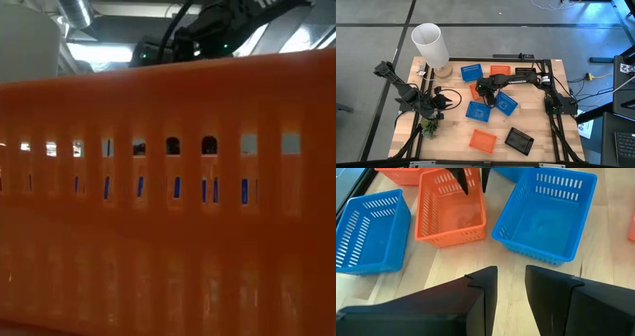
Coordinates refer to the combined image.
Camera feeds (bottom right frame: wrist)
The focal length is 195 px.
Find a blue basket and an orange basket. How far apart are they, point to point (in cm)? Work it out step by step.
Blue basket: pixel (544, 215), depth ≈ 35.3 cm
Orange basket: pixel (448, 212), depth ≈ 39.6 cm
Difference across the image ≈ 18.4 cm
Depth difference = 39.6 − 35.3 = 4.3 cm
Total distance = √(difference across the image² + depth difference²) = √(18.4² + 4.3²) = 18.9 cm
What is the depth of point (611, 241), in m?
0.307
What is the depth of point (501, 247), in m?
0.336
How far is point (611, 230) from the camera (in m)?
0.316
